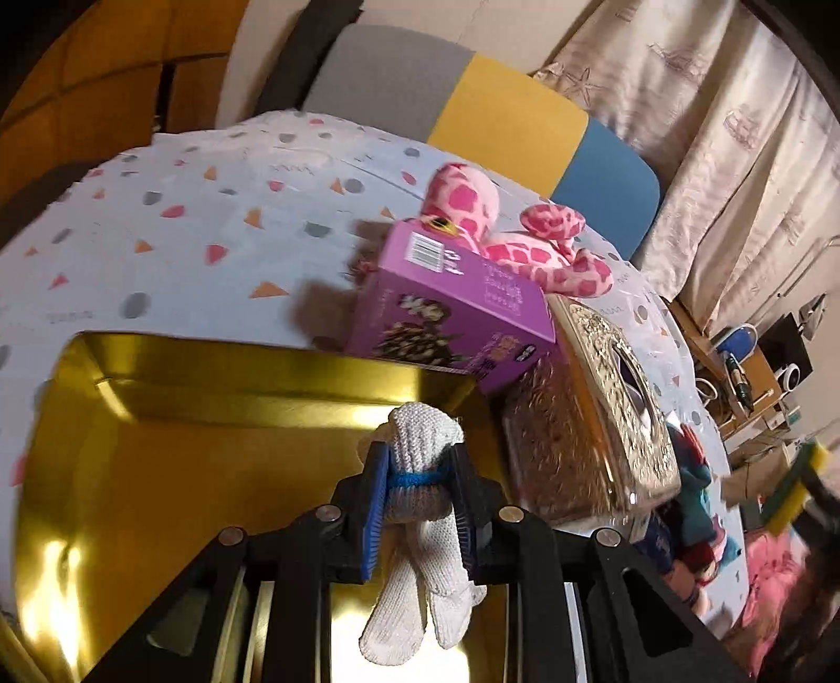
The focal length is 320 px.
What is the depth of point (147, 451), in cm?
14.4
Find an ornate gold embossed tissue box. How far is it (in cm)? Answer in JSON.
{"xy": [584, 423], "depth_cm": 17.4}
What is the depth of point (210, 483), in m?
0.15
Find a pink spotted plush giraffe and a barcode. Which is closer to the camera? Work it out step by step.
Pink spotted plush giraffe: pixel (462, 195), depth: about 24.1 cm
Barcode: pixel (424, 252), depth: about 18.0 cm
Comparison: 18.0 < 24.1
Answer: barcode
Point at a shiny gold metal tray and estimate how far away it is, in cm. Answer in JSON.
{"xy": [161, 442], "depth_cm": 15.2}
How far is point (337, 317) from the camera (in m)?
0.26
